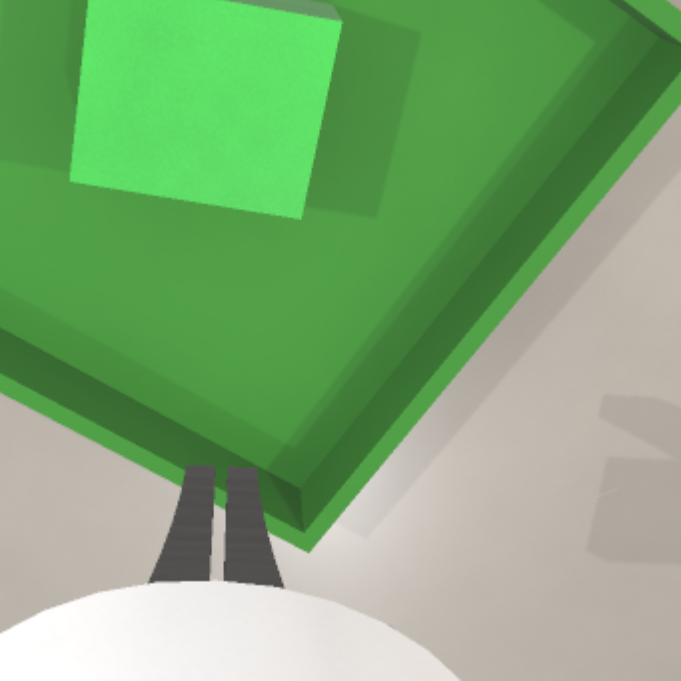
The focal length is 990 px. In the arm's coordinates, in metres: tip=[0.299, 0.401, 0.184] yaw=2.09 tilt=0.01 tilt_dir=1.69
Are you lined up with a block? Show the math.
Block: at (202, 90)
Spot straight below the gripper: (229, 228)
Offset right in the image ≈ -0.008 m
Offset up in the image ≈ 0.045 m
Image right, in the arm's axes = (cos(yaw), sin(yaw)) = (cos(2.09), sin(2.09)) = (-0.496, 0.868)
Image up, in the arm's axes = (-sin(yaw), cos(yaw)) = (-0.868, -0.496)
Move = offset right × image right + offset up × image up = -0.008 × (-0.496, 0.868) + 0.045 × (-0.868, -0.496) = (-0.035, -0.029) m
Goal = tip + move = (0.299, 0.401) + (-0.035, -0.029) = (0.264, 0.372) m
Distance to move = √((-0.035)² + (-0.029)²) = 0.045 m
Lined up (within 0.02 m)? 0.045 ≥ 0.02, so no
